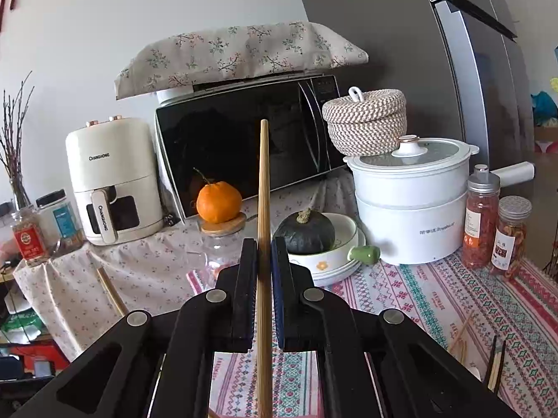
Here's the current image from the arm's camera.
Question: Which is further off, the white pot at pixel (415, 235) or the squash at pixel (218, 201)?
Answer: The squash

Question: Jaw opening for the squash at pixel (218, 201) (centimeters)?
Answer: 7.7 centimeters

Question: How long would a straight line from the squash at pixel (218, 201) to the white pot at pixel (415, 235) be (centimeters)?
Answer: 32.4 centimeters

